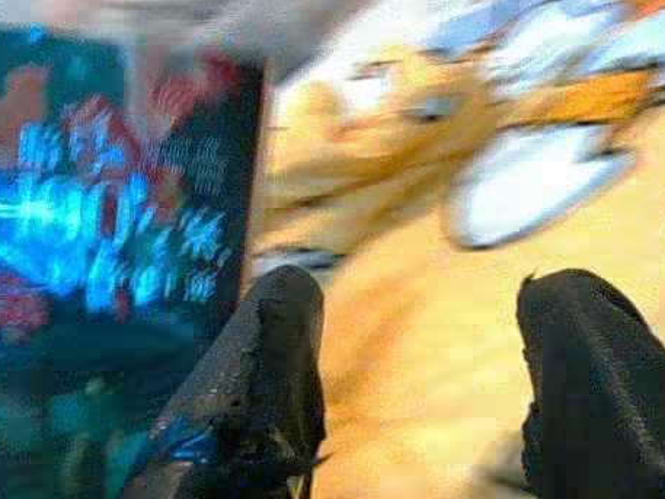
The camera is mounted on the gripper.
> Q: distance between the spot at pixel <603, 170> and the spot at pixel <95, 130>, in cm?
28.4 centimetres
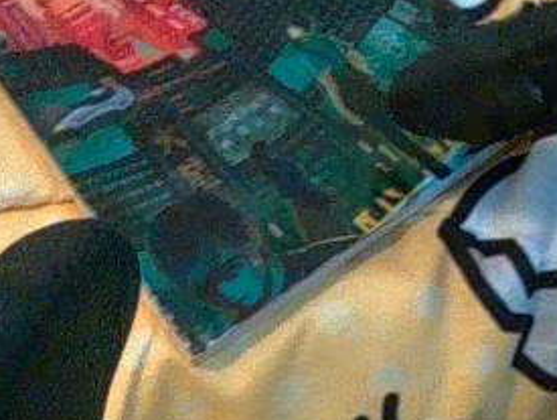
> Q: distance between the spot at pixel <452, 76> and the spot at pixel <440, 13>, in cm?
6.3 centimetres
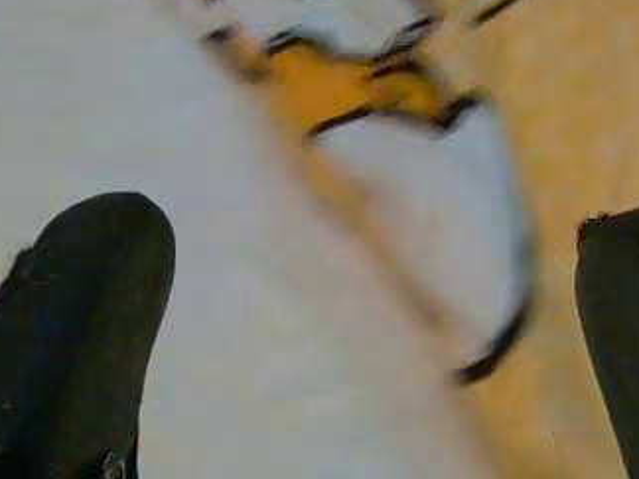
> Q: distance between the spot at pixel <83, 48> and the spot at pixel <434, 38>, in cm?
17.9 centimetres
